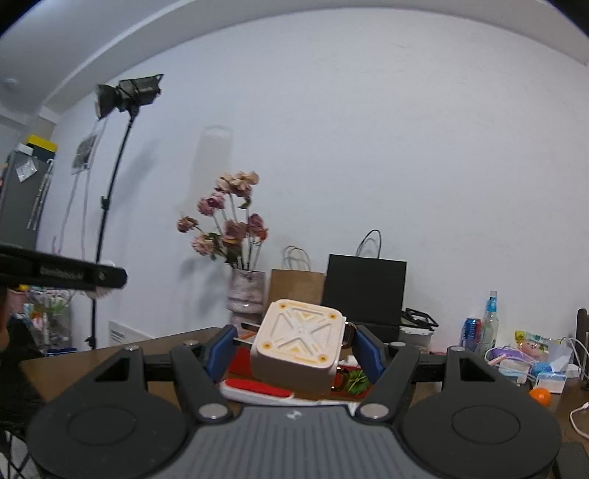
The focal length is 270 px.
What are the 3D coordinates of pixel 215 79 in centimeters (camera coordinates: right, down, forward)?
(-45.6, -105.7, 124.2)

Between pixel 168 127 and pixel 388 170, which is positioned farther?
pixel 168 127

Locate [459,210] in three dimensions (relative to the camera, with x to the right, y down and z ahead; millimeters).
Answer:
(592, -200, 850)

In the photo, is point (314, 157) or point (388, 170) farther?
point (314, 157)

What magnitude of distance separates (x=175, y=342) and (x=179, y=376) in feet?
2.50

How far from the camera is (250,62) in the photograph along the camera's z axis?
1.18 m

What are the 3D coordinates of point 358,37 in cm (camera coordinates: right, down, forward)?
(32.1, -117.9, 101.6)

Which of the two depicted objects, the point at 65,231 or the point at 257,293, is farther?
the point at 65,231

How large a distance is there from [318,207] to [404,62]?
0.85 m

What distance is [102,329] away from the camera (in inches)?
52.70

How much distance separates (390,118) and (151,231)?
1.23 m

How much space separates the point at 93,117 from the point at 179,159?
1.50 metres

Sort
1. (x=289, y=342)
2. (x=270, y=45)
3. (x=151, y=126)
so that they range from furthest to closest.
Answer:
1. (x=151, y=126)
2. (x=270, y=45)
3. (x=289, y=342)

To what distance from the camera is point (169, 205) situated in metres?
1.23

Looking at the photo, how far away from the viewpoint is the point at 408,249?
35.40 inches

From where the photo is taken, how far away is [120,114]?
1.51 metres

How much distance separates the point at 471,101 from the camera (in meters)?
0.84

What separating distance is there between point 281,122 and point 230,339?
1171 mm

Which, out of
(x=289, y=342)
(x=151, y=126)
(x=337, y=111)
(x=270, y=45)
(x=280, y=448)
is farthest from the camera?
(x=151, y=126)

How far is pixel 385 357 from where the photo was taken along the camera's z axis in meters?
0.10

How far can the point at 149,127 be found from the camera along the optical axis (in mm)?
1361

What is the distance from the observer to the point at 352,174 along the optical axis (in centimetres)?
97.7

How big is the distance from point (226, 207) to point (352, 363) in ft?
2.64
